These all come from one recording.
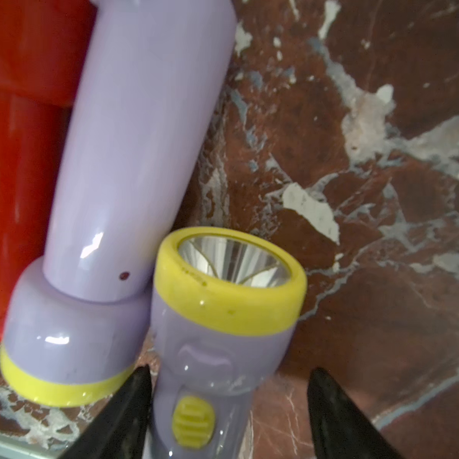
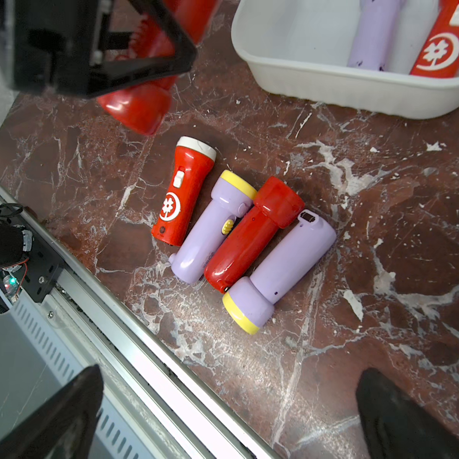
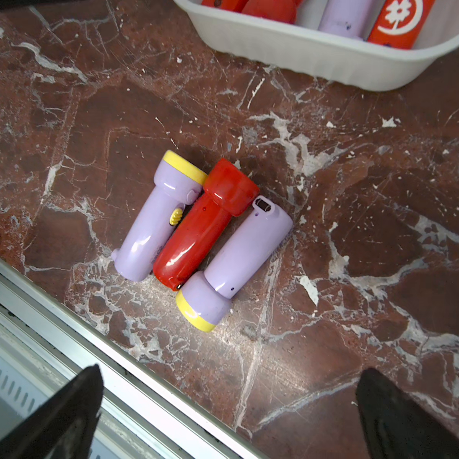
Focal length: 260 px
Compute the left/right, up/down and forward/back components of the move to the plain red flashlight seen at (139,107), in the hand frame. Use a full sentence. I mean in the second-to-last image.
For the jaws to reach the plain red flashlight seen at (139,107), they need to travel 6.0 cm to the left, 8.0 cm up and 12.6 cm forward.

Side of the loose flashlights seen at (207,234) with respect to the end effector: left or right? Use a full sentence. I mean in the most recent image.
Measured against the claw, the loose flashlights seen at (207,234) lies left.

